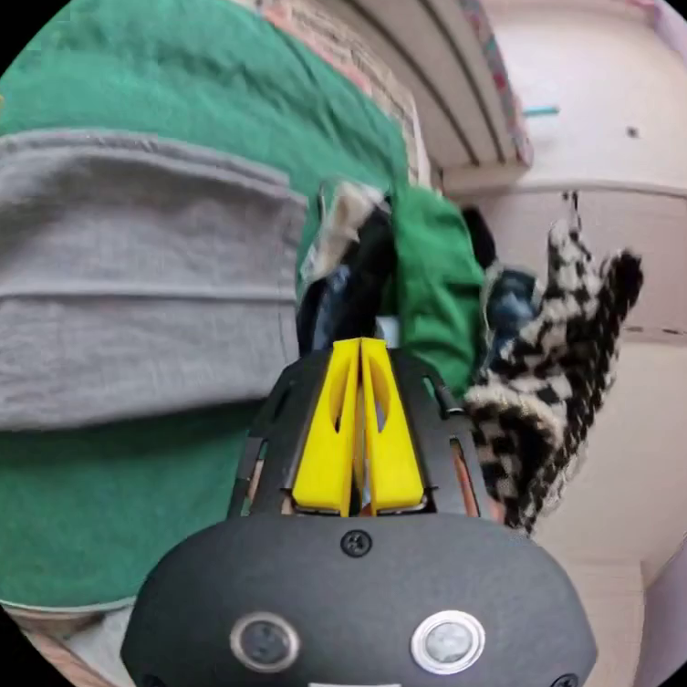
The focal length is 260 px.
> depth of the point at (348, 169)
I'd estimate 50.7 cm.
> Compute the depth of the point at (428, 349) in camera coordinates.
Looks like 26.0 cm.
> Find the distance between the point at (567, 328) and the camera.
About 17.5 cm.
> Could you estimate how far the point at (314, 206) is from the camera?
Around 44.9 cm.
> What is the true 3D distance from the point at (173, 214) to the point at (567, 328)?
I'd say 44.7 cm.
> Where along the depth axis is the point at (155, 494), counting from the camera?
Around 27.1 cm.
